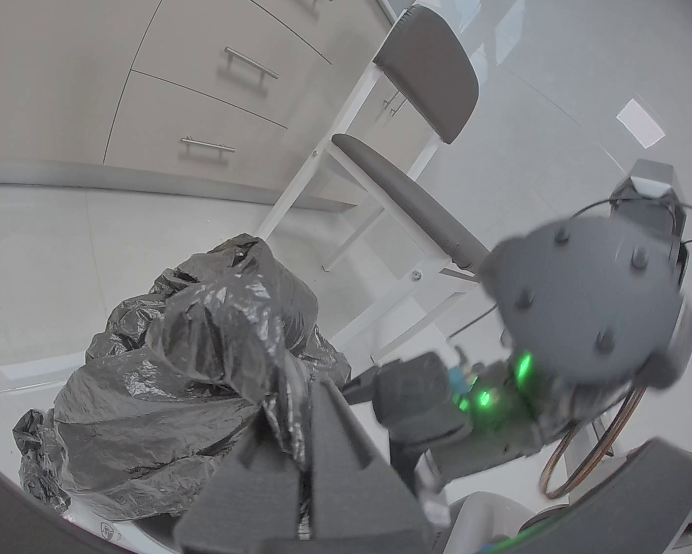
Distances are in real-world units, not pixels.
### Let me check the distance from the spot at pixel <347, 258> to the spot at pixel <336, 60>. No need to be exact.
About 0.79 m.

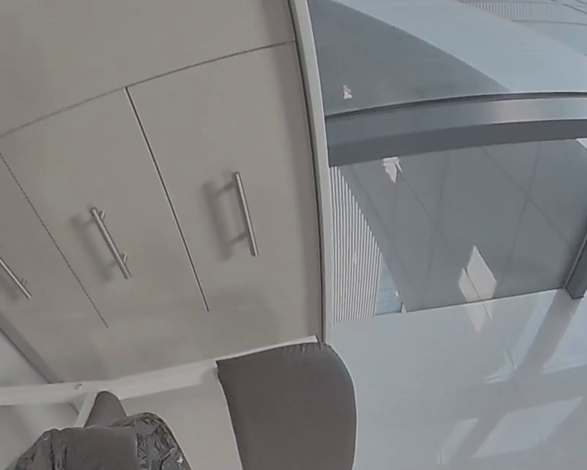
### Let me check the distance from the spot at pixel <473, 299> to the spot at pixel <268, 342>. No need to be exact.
About 1.17 m.

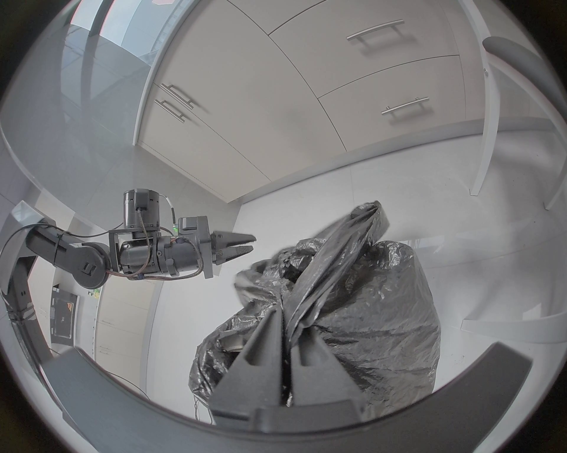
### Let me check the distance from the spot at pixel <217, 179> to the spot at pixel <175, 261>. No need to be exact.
About 0.70 m.

